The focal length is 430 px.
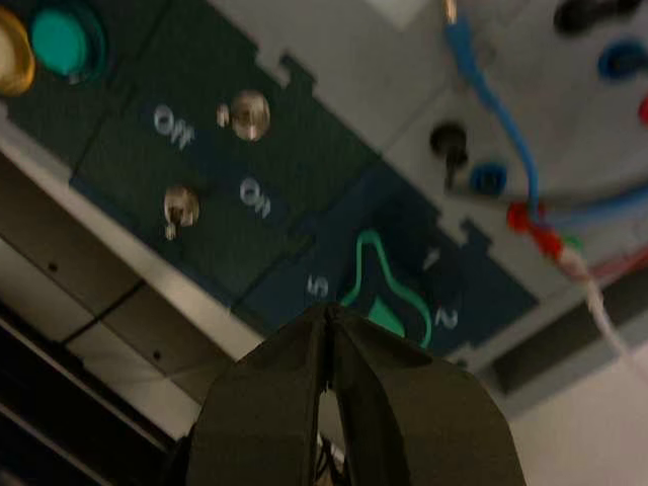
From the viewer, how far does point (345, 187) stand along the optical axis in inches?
7.22

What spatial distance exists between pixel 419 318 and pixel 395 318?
0.010 m

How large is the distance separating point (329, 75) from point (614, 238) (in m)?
0.132

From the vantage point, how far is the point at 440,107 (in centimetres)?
16.6

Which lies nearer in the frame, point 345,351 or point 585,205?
point 345,351

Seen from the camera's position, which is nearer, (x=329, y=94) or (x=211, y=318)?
(x=329, y=94)

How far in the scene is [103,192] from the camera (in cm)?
19.9

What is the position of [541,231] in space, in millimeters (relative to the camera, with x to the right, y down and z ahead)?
(78, -4, 158)

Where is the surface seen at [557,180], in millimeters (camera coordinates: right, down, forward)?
(91, -24, 172)

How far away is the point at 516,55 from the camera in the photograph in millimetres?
155

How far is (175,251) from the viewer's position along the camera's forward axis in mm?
208

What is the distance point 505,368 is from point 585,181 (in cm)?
10.7

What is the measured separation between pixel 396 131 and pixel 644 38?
0.086m

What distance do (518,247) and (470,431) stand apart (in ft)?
0.431

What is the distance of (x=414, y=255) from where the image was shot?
19.3 cm

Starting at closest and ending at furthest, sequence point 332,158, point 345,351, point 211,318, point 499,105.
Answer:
1. point 345,351
2. point 499,105
3. point 332,158
4. point 211,318

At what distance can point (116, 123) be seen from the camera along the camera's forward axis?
0.601 ft

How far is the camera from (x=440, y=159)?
0.174 m

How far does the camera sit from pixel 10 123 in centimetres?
18.9

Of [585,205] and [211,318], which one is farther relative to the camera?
[211,318]

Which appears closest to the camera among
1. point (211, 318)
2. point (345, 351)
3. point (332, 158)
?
point (345, 351)

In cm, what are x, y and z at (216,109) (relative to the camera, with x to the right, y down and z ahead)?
(-4.5, -5.5, 17.6)

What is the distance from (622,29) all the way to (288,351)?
0.154 metres
